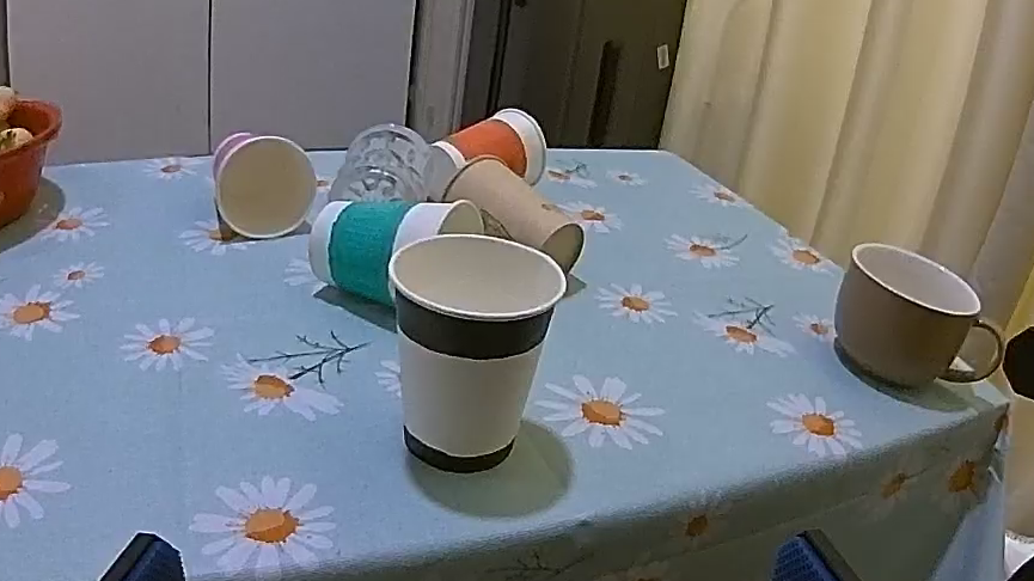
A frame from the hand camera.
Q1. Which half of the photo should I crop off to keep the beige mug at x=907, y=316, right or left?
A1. left

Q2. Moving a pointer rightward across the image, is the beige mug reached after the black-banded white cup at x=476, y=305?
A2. yes

